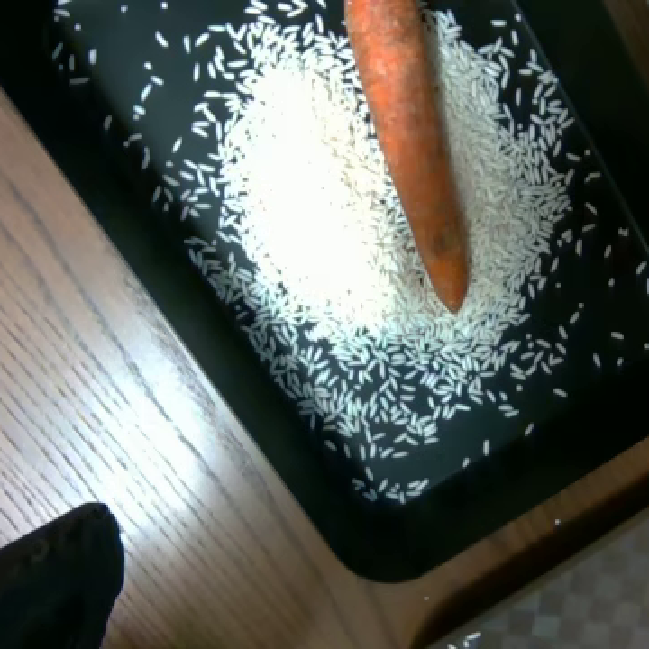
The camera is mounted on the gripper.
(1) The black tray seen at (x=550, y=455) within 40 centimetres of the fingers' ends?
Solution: yep
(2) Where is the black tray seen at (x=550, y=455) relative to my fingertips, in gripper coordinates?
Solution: right: 6.8 centimetres, down: 8.8 centimetres, forward: 13.0 centimetres
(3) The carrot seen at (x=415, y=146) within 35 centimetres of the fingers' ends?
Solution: yep
